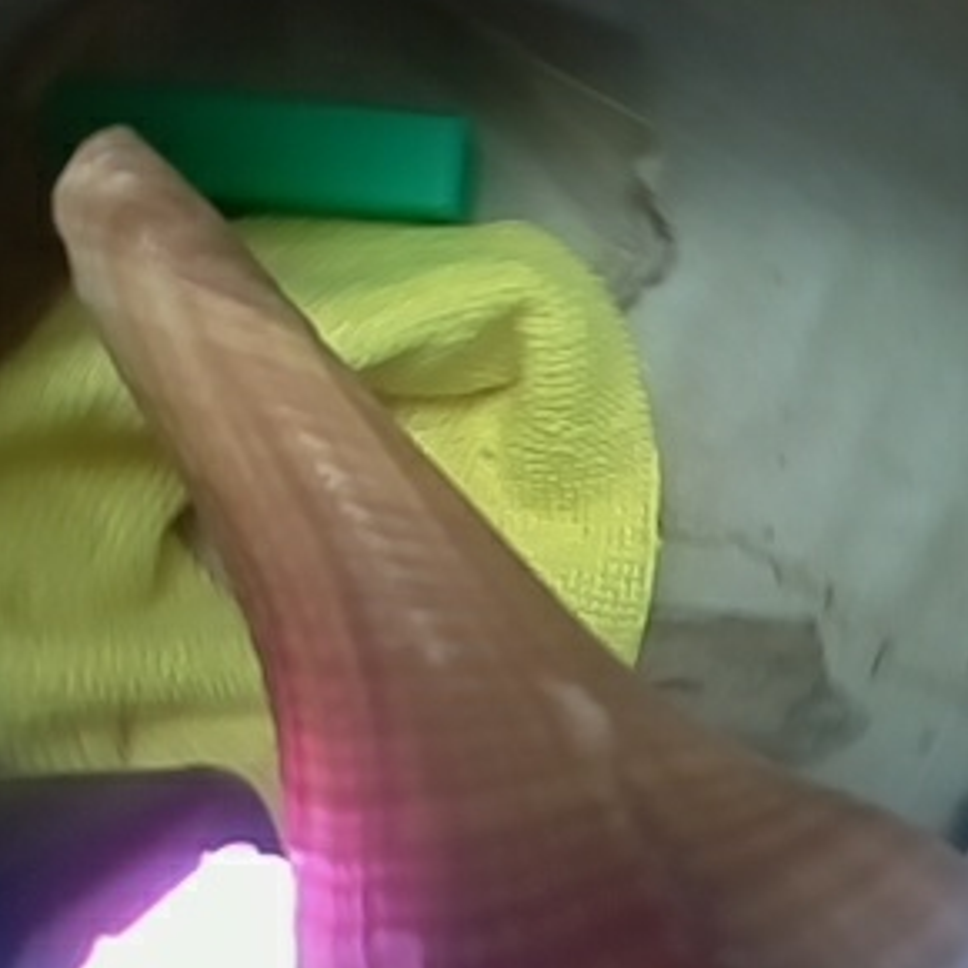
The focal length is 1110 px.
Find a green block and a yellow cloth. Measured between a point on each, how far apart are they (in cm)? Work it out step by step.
Green block: pixel (275, 155), depth ≈ 16.2 cm
Yellow cloth: pixel (75, 539), depth ≈ 15.1 cm
Difference across the image ≈ 6.1 cm
Depth difference = 16.2 − 15.1 = 1.1 cm
Straight-line distance = √(difference across the image² + depth difference²) = √(6.1² + 1.1²) = 6.2 cm
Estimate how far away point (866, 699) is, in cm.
20.0
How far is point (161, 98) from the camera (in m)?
0.16
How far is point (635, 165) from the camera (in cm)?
19.4
